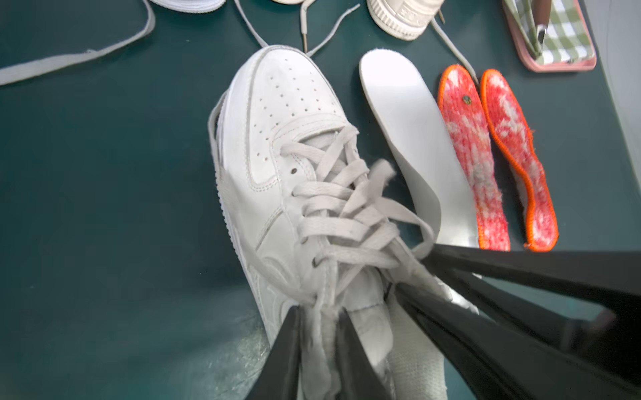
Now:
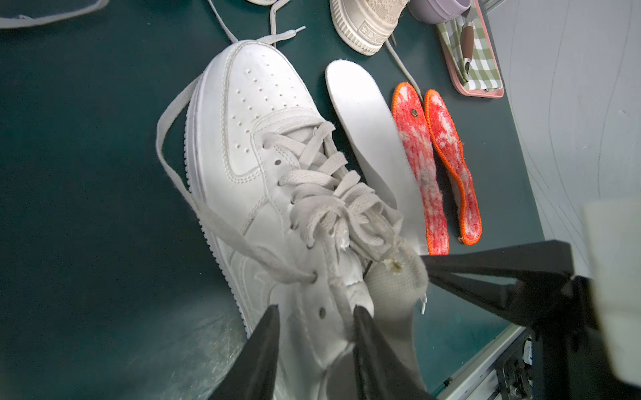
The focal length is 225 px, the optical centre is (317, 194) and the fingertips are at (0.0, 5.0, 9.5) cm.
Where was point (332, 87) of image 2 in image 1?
[365, 80]
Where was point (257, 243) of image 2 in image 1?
[270, 254]
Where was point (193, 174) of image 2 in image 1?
[220, 181]
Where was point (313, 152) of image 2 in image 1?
[332, 159]
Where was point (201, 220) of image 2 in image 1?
[228, 225]
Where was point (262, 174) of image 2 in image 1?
[278, 183]
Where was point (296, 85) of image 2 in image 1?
[320, 87]
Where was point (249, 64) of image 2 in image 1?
[272, 70]
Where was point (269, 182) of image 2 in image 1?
[284, 192]
